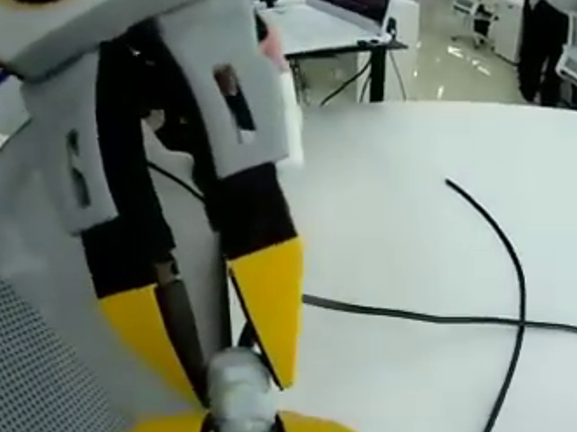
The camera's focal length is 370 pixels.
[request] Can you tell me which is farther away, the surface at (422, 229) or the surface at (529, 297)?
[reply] the surface at (422, 229)
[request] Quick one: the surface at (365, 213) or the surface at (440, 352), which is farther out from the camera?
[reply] the surface at (365, 213)
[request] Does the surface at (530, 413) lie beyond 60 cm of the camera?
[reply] no
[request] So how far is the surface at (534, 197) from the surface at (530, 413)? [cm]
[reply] 35.0 cm
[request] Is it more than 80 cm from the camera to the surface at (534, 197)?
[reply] no
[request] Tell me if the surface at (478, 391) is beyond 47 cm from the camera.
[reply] no
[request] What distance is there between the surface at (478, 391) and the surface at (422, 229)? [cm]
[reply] 21.1 cm
